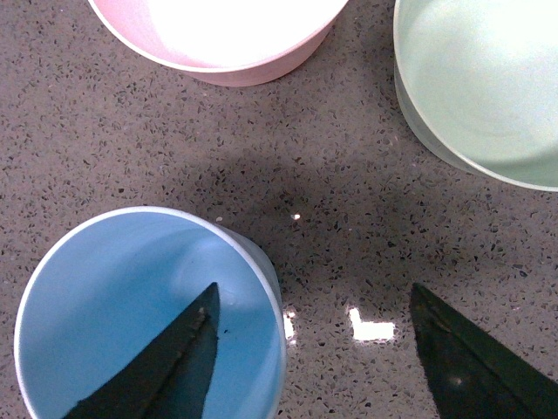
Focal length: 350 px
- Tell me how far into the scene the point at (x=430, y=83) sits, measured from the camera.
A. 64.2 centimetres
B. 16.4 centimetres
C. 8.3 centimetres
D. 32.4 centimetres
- B.
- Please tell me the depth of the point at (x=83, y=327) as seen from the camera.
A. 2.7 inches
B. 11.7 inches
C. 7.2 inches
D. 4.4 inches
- D.
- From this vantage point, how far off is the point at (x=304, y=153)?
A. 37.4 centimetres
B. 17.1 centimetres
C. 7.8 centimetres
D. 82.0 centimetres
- B.
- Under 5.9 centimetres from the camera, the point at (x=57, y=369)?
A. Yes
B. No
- B.
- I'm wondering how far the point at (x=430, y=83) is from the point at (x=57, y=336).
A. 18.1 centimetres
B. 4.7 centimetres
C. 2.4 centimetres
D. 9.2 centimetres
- A.
